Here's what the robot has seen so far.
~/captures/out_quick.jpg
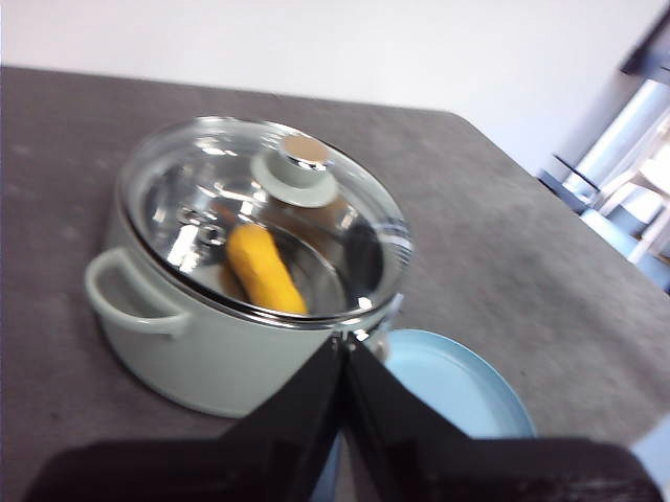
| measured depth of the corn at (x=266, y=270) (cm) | 42 |
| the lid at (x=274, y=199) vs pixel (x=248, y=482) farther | lid at (x=274, y=199) |
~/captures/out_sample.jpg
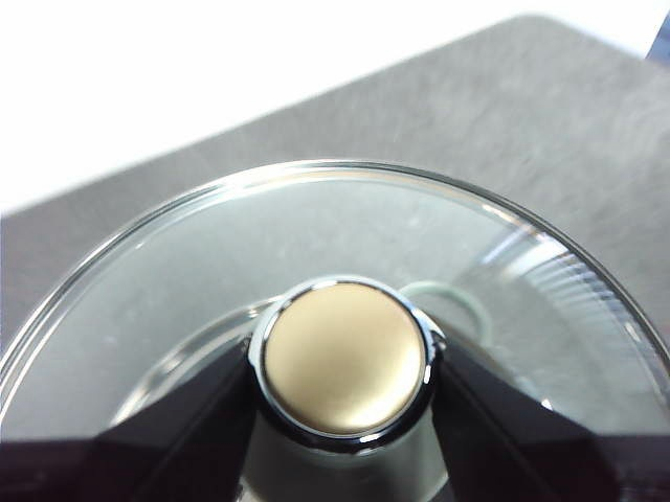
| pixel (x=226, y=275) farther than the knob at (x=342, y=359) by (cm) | 9 |
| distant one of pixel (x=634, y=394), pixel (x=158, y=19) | pixel (x=158, y=19) |
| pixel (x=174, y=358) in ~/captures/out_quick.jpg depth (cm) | 33 |
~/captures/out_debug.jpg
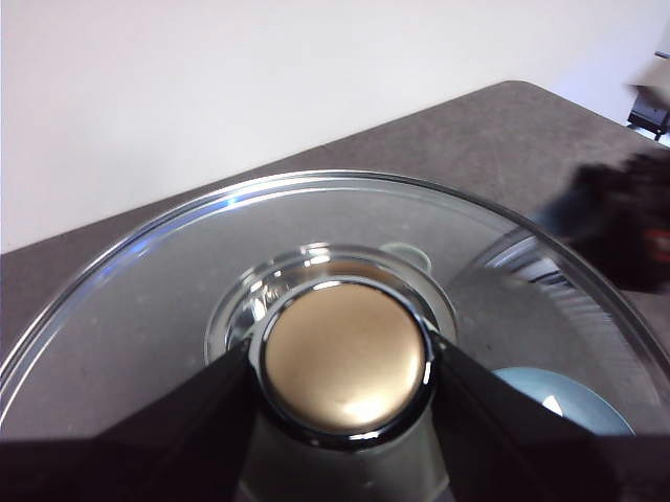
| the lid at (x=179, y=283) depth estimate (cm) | 19 |
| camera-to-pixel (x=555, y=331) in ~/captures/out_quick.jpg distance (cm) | 65 |
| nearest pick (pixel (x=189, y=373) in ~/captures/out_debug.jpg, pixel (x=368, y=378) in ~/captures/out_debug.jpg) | pixel (x=368, y=378) in ~/captures/out_debug.jpg |
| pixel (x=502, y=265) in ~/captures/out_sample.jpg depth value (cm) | 19 |
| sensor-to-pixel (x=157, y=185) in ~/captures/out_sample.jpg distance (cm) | 59 |
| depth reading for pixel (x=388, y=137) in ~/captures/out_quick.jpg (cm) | 93 |
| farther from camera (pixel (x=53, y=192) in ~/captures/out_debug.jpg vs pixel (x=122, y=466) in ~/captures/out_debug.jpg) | pixel (x=53, y=192) in ~/captures/out_debug.jpg |
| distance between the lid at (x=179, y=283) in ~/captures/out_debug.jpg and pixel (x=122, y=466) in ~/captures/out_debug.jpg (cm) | 13 |
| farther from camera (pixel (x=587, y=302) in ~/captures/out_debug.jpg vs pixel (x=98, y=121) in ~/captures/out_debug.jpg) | pixel (x=98, y=121) in ~/captures/out_debug.jpg |
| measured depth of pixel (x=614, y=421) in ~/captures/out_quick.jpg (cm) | 56 |
